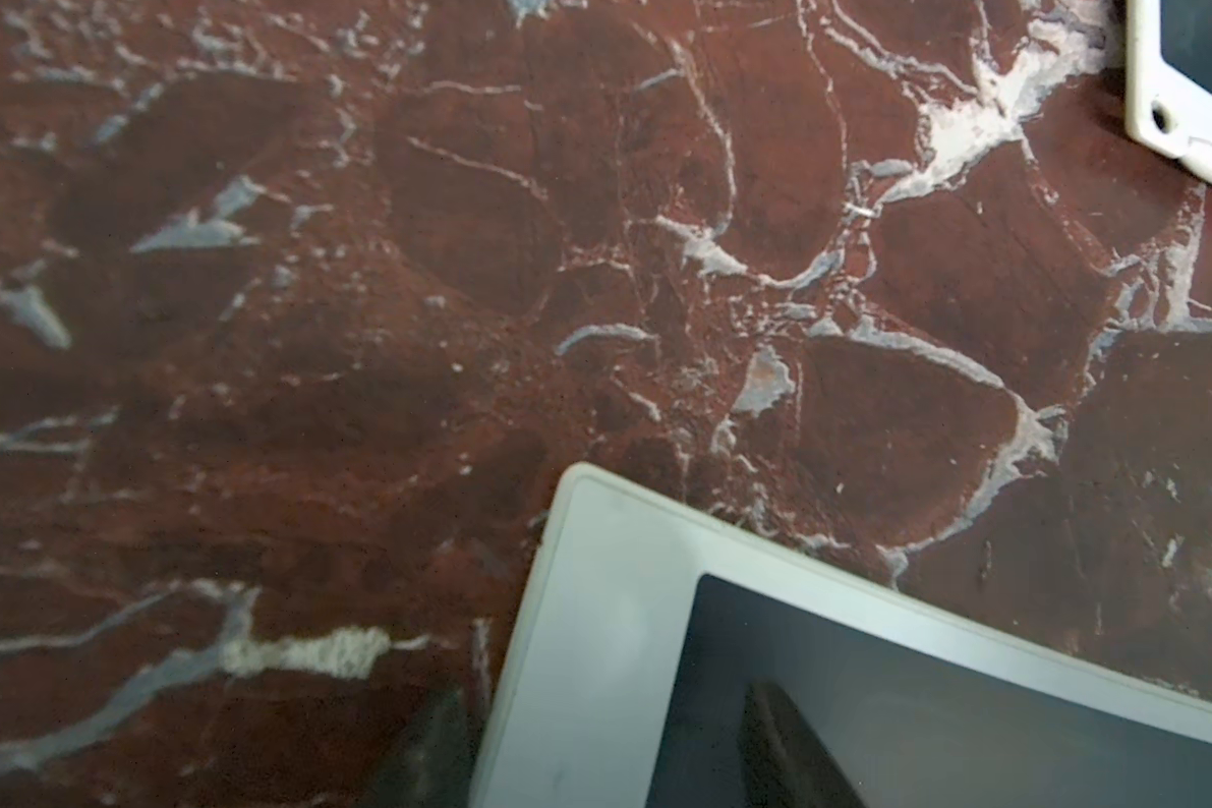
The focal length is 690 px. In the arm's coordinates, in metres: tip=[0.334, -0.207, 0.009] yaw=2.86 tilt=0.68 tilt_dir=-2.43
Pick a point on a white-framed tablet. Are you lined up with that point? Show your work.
White-framed tablet: at (1036, 771)
Spot straight below the gripper: (576, 680)
Error right in the picture ≈ 0.102 m
Error up in the picture ≈ -0.034 m
Picture right, in the arm's axes = (cos(yaw), sin(yaw)) = (cos(2.86), sin(2.86)) = (-0.961, 0.278)
Picture up, in the arm's axes = (-sin(yaw), cos(yaw)) = (-0.278, -0.961)
Move = error right * picture right + error up * picture up = 0.102 * (-0.961, 0.278) + (-0.034) * (-0.278, -0.961) = (-0.089, 0.061) m
Target = tip + move = (0.334, -0.207) + (-0.089, 0.061) = (0.245, -0.146) m
Length of the move = sqrt((-0.089)^2 + 0.061^2) = 0.108 m
Lined up (within 0.02 m)? 0.108 >= 0.02, so no
